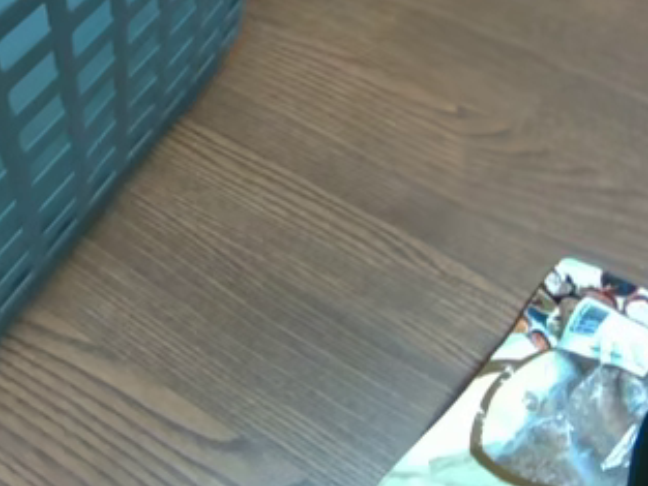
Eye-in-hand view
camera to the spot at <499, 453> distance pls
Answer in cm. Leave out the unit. 34.3
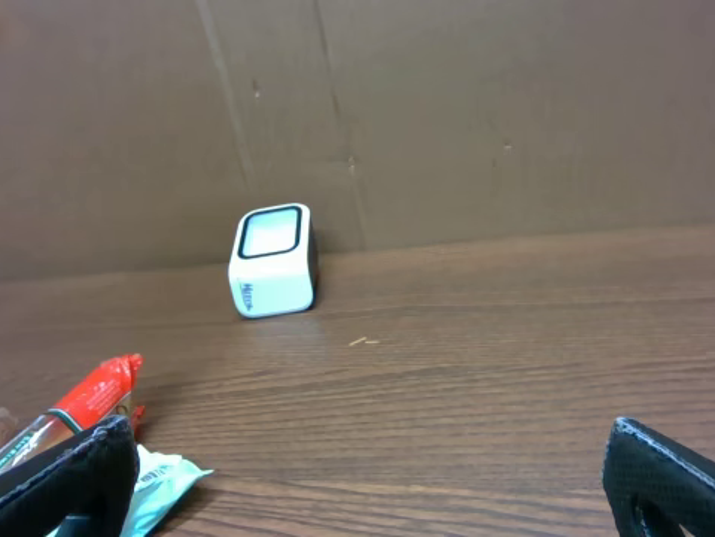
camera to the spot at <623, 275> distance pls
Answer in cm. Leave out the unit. 47.4
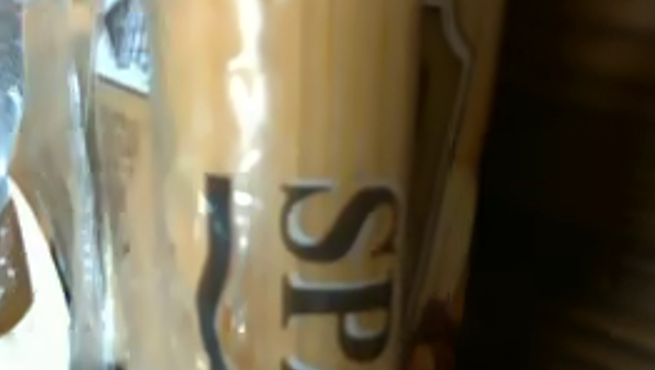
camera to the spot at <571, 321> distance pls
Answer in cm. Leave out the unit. 10.9
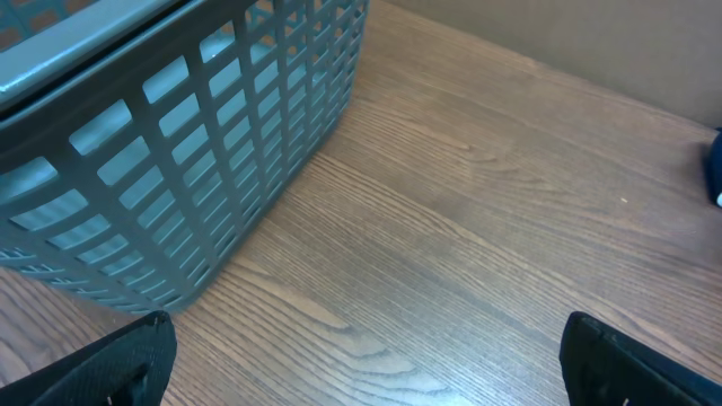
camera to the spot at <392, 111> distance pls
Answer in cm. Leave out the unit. 51.5
